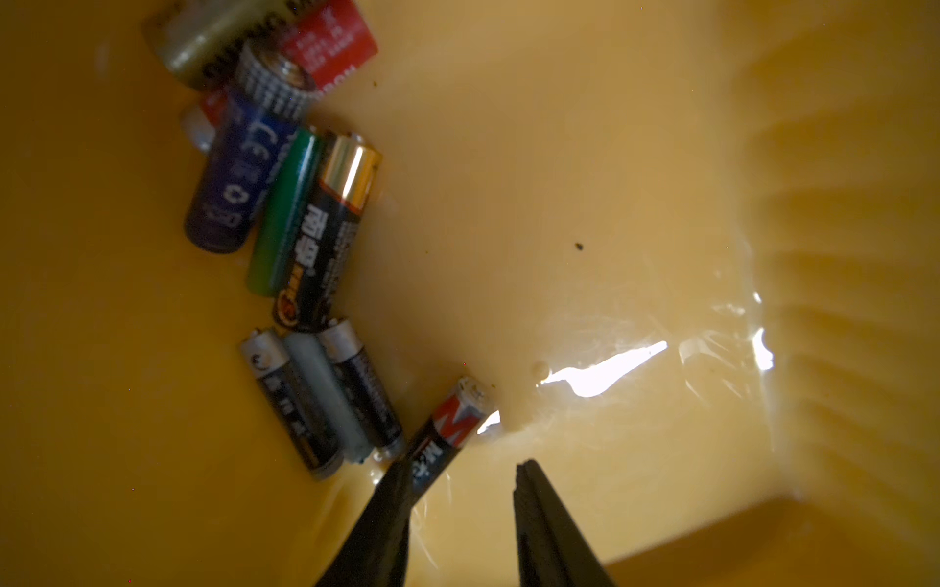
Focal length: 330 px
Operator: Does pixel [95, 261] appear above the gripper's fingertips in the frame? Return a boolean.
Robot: True
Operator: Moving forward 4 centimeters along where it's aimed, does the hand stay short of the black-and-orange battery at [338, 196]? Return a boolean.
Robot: False
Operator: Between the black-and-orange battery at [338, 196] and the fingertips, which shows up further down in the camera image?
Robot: The fingertips
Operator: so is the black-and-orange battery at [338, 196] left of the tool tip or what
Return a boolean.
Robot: True
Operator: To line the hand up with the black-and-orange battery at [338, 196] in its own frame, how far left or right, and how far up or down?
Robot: Left: 3.1 centimeters and up: 7.0 centimeters
